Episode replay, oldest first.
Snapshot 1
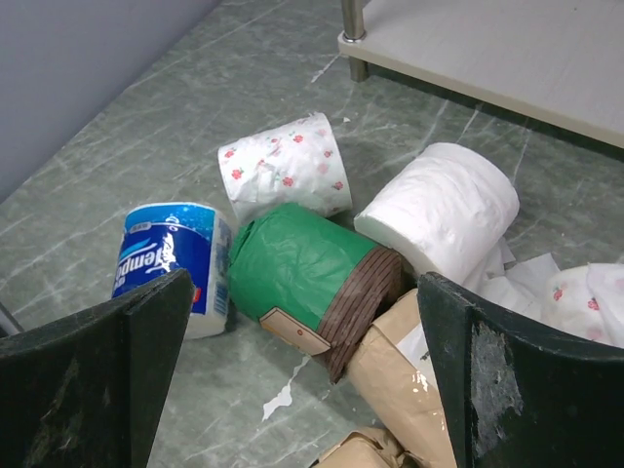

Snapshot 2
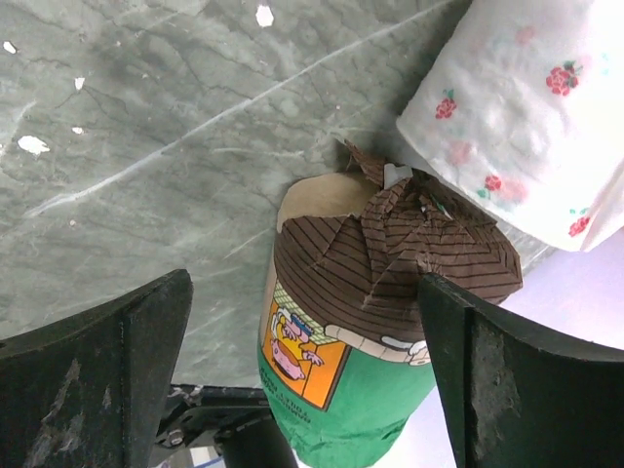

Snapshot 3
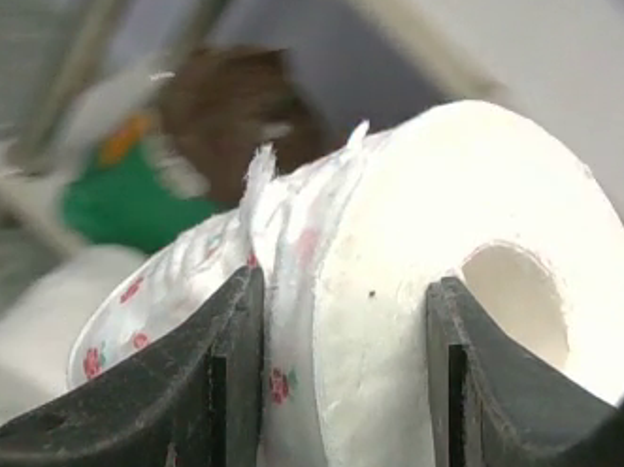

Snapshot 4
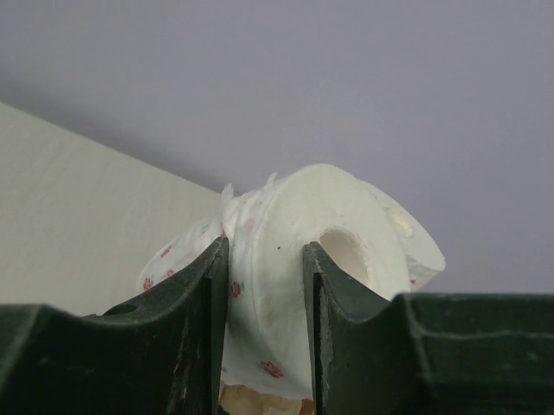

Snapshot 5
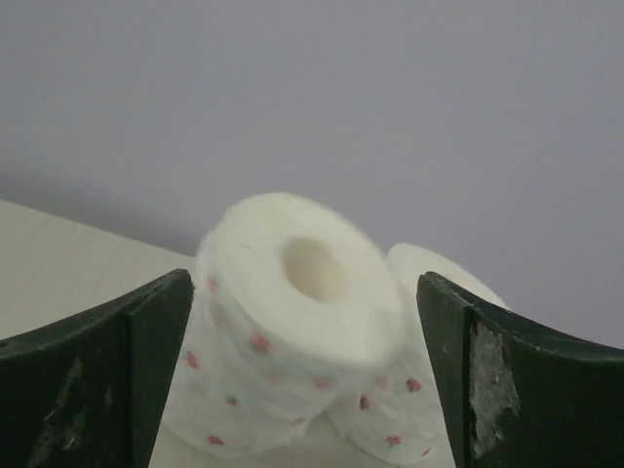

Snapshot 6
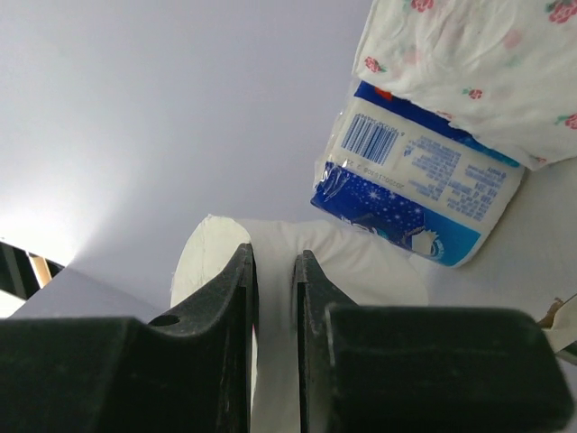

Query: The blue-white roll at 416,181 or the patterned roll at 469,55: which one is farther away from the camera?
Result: the blue-white roll
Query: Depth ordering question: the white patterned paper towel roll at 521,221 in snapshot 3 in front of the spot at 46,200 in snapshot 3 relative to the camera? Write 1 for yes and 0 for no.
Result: 1
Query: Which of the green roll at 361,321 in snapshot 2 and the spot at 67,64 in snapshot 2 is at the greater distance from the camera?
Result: the green roll at 361,321 in snapshot 2
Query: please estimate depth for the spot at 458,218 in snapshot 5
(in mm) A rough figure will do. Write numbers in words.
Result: three hundred eighty-one millimetres
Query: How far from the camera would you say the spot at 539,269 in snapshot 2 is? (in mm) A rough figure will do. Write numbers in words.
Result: five hundred forty-eight millimetres
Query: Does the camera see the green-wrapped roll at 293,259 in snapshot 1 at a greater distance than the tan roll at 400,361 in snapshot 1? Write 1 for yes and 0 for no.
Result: 1
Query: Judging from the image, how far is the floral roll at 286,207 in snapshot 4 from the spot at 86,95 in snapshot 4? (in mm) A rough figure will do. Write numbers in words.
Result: two hundred ninety-one millimetres
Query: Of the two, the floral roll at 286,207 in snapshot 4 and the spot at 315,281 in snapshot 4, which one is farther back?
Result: the floral roll at 286,207 in snapshot 4
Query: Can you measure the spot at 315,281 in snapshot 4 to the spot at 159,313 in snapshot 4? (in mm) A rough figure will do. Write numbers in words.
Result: fifty-one millimetres
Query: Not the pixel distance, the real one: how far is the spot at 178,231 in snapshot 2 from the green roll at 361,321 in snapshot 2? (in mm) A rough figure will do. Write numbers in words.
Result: one hundred millimetres
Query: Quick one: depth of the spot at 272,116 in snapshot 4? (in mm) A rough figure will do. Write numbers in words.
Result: three hundred sixty-four millimetres
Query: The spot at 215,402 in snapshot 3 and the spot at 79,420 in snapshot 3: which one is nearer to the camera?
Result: the spot at 79,420 in snapshot 3
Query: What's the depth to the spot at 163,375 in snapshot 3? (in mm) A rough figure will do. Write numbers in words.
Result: eighty-eight millimetres
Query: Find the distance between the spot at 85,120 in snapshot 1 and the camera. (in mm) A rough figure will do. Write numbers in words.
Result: six hundred five millimetres
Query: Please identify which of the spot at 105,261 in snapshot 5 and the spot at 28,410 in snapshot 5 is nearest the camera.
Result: the spot at 28,410 in snapshot 5
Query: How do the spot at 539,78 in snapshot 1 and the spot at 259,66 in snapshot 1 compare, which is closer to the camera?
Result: the spot at 539,78 in snapshot 1
